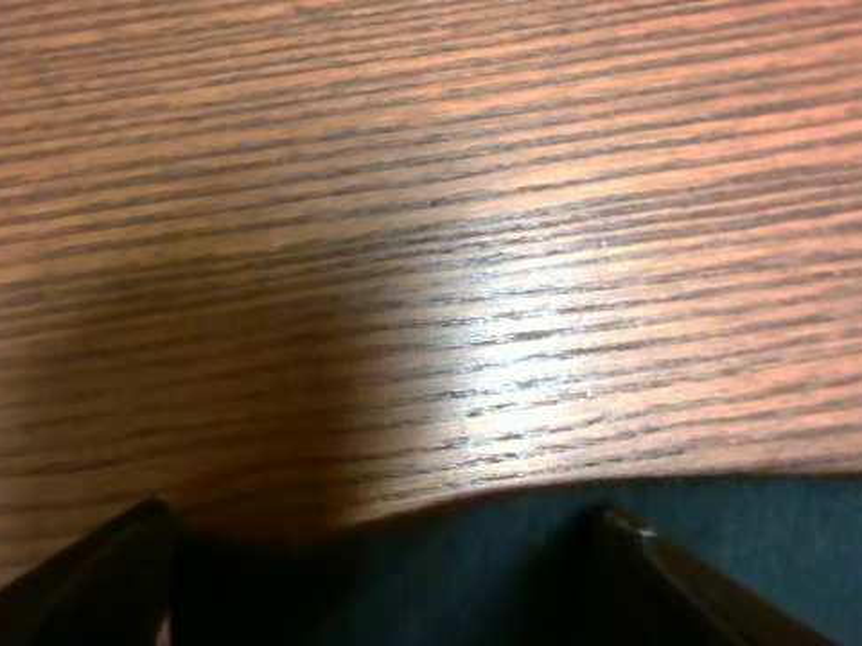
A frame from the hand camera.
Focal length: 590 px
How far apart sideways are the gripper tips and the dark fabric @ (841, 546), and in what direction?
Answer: Right 79 mm
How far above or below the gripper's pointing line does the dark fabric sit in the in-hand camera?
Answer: Down 5 mm
